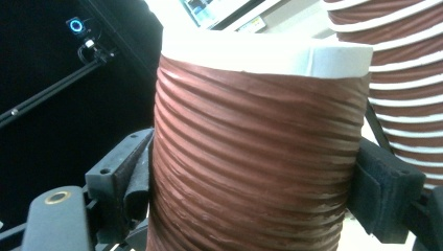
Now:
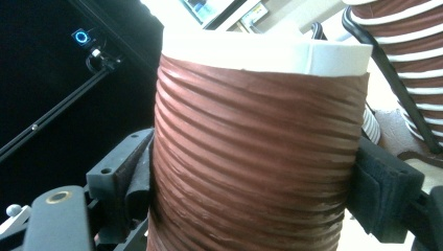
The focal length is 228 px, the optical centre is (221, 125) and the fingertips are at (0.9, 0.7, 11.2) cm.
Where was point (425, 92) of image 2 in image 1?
[386, 104]
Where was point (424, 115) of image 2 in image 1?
[382, 125]
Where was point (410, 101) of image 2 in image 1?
[371, 111]
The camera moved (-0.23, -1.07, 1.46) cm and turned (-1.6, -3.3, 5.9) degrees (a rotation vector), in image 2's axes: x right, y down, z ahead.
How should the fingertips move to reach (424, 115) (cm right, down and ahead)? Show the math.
Match in image 1: (382, 125)
Lens distortion: small
With the camera's turn undone = (382, 125) rotated by (1.6, 3.3, -5.9) degrees = (402, 100)
Disparity in x = 402 − 424 = -22 px
Pixels from centre = 402 − 221 = 181 px
Depth = (focal length × move right − pixels from centre × move ahead) ÷ disparity = (228 × (-0.23) − 181 × 1.46) ÷ (-22) = (-52.44 − 264.26) ÷ (-22) = -316.7 ÷ (-22) = 14.4 cm
Right of the camera ≈ 13.0 cm
Down from the camera ≈ -0.7 cm
From the fingertips = (right, down, depth) − fingertips = (13.0, -0.7, 14.4) − (0.9, 0.7, 11.2) = (12.1, -1.4, 3.2) cm
Would closing now pinch that exact spot? no
